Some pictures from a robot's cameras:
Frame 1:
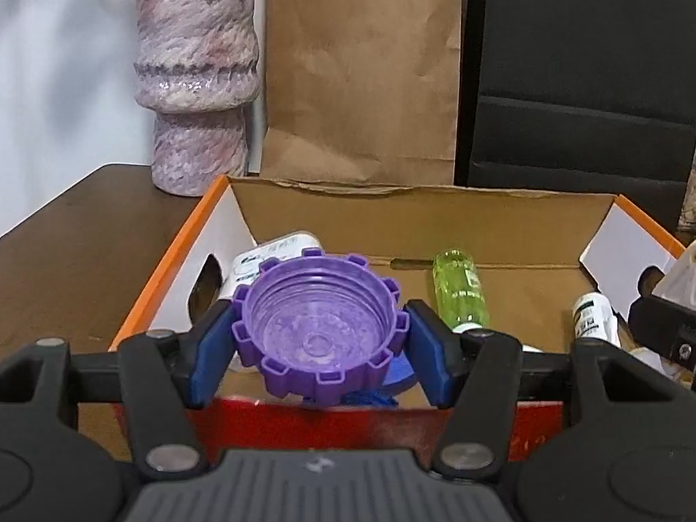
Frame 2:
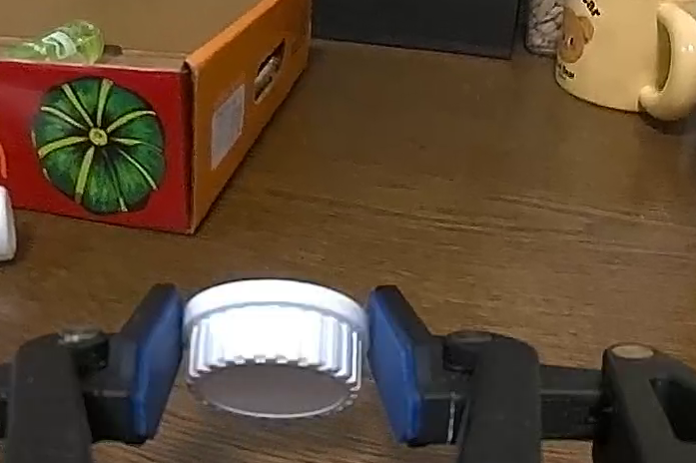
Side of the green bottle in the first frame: right.
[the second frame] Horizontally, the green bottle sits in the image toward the left.
